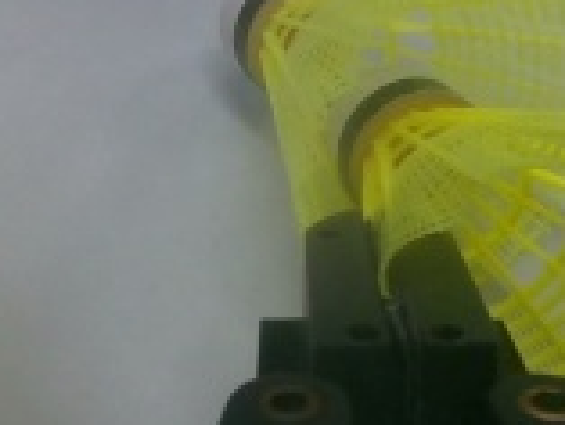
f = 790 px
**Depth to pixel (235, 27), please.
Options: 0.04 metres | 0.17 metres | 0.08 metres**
0.17 metres

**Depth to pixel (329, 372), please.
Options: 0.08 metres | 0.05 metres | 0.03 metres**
0.08 metres

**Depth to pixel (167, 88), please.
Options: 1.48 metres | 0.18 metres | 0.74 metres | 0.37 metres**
0.18 metres

